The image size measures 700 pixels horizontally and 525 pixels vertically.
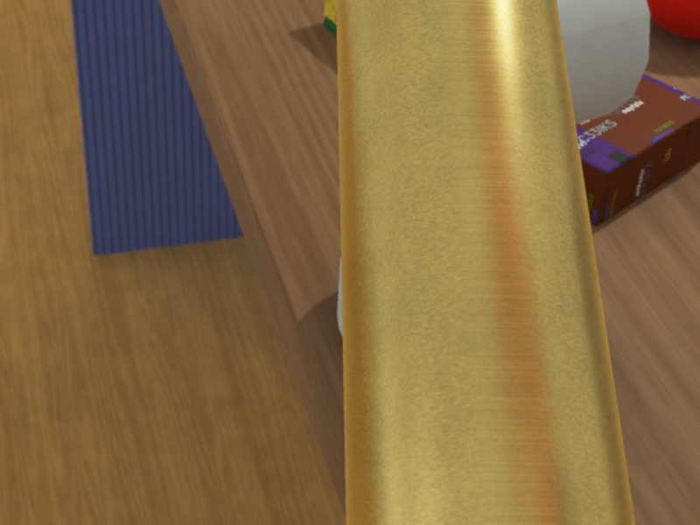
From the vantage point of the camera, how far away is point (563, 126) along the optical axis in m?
0.290

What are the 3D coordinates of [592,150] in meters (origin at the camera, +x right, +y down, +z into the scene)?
(0.110, -0.051, 0.587)

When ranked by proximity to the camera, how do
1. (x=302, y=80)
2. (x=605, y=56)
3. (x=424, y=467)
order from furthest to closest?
(x=302, y=80)
(x=605, y=56)
(x=424, y=467)

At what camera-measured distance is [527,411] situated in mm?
239

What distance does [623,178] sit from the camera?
23.14 inches

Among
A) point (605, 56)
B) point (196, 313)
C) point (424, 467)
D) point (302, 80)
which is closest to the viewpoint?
point (424, 467)

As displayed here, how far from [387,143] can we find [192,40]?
450 millimetres

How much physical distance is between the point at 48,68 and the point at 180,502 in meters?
0.911

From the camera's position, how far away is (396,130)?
0.922ft

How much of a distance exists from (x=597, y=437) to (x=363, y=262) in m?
0.062

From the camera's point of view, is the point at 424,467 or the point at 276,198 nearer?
the point at 424,467

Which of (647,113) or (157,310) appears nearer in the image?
(647,113)

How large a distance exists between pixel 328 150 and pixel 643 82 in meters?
0.158

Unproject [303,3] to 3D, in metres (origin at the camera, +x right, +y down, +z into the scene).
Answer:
(-0.027, -0.150, 0.753)

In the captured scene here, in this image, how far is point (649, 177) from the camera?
608mm

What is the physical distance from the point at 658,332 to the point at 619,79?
13.5cm

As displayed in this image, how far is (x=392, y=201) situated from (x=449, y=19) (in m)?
0.049

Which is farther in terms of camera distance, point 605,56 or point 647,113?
point 647,113

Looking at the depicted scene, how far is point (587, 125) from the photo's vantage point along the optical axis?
1.981 ft

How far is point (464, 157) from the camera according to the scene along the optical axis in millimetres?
272

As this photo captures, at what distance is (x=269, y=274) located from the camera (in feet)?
1.860

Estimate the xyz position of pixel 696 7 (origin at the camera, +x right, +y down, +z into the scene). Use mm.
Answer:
(187, -138, 702)

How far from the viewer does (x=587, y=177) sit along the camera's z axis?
58.3cm
